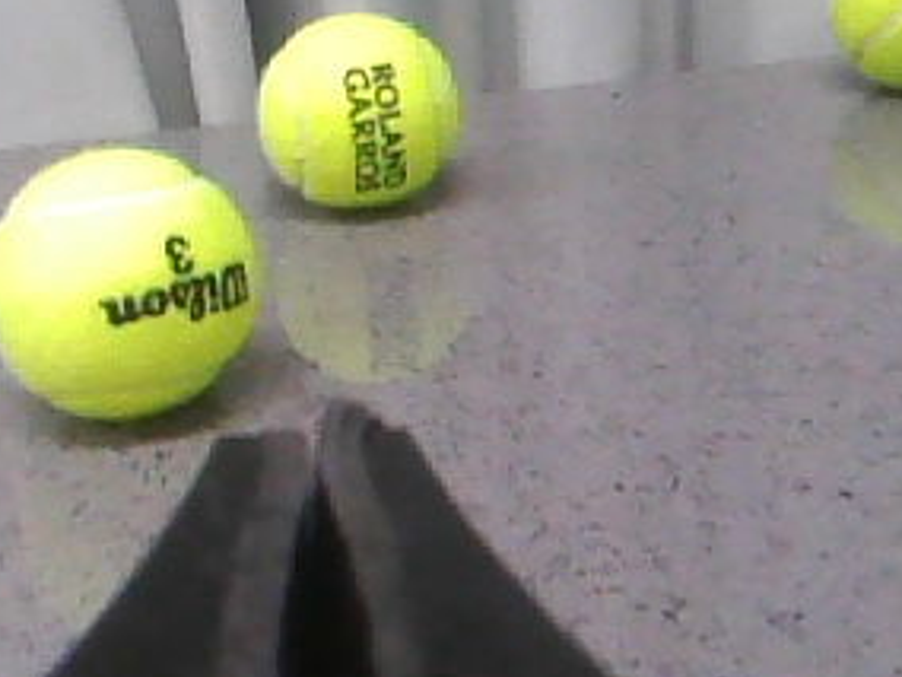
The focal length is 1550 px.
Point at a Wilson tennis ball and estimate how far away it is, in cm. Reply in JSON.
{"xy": [119, 265], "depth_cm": 35.9}
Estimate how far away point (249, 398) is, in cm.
39.6
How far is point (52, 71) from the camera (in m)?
0.657
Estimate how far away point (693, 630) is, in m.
0.285
